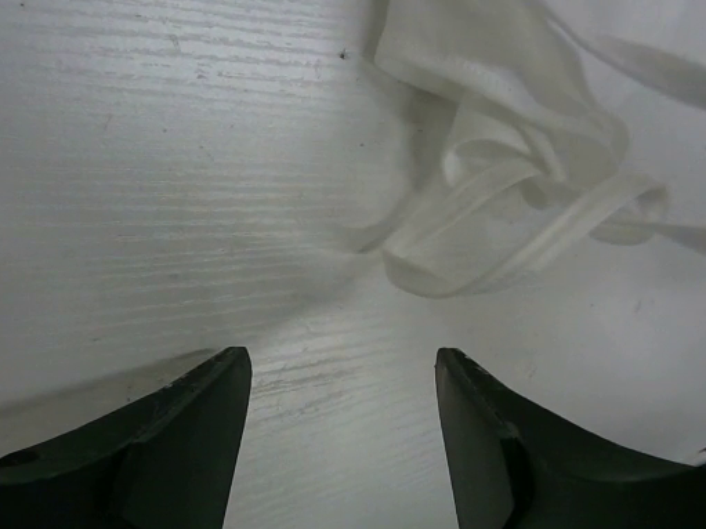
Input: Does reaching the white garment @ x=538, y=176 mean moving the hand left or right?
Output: Right
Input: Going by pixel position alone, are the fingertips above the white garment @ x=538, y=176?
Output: No
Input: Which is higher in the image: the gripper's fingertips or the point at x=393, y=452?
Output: The gripper's fingertips
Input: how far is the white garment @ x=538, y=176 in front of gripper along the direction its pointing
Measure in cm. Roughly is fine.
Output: 9 cm
